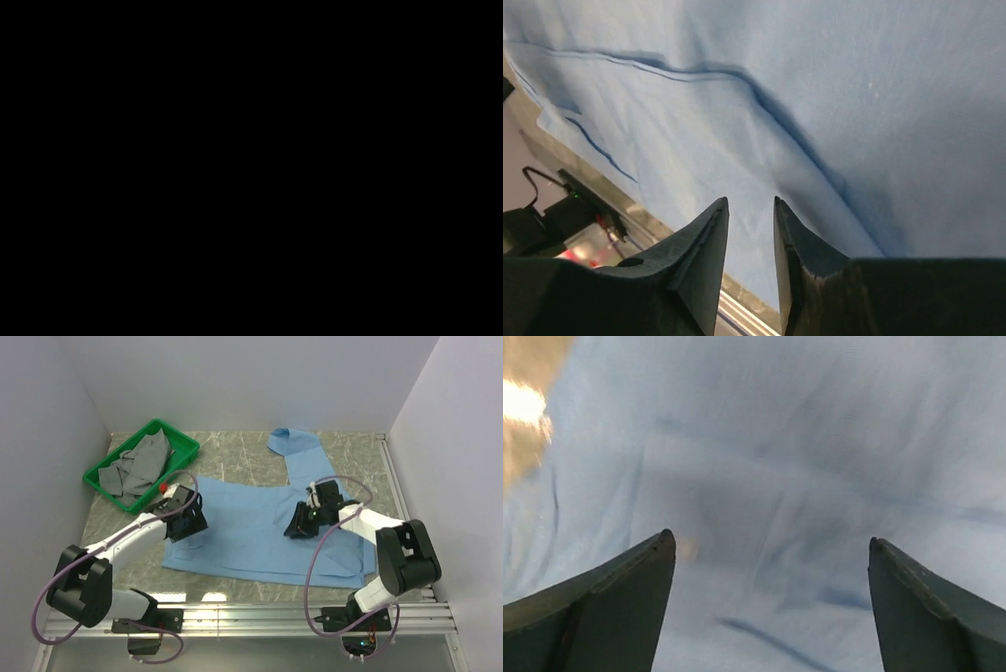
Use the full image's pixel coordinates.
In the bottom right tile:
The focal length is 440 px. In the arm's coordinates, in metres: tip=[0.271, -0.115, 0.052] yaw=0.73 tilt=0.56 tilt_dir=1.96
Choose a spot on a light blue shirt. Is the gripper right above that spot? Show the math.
Light blue shirt: at (879, 389)
Where the gripper would land: (753, 498)
Error right in the picture ≈ 0.052 m
Error up in the picture ≈ 0.046 m
Picture right, in the arm's axes = (cos(yaw), sin(yaw)) = (cos(0.73), sin(0.73)) = (0.745, 0.667)
Picture up, in the arm's axes = (-sin(yaw), cos(yaw)) = (-0.667, 0.745)
Move = error right * picture right + error up * picture up = 0.052 * (0.745, 0.667) + 0.046 * (-0.667, 0.745) = (0.008, 0.069) m
New position = tip + move = (0.271, -0.115) + (0.008, 0.069) = (0.279, -0.046) m
Distance to move = sqrt(0.008^2 + 0.069^2) = 0.069 m
Lined up (within 0.02 m)? 0.069 >= 0.02, so no
